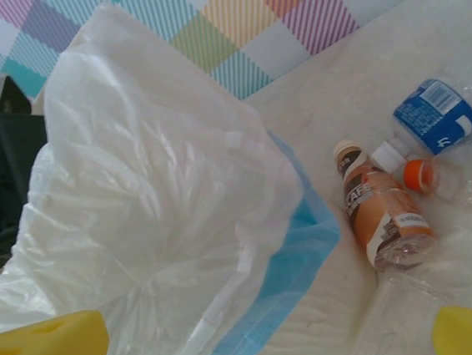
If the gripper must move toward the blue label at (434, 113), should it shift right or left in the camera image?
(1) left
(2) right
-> 2
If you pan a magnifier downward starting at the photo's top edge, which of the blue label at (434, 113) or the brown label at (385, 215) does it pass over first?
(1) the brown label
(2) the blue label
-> 2
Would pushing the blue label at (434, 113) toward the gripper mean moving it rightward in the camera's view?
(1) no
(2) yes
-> 1
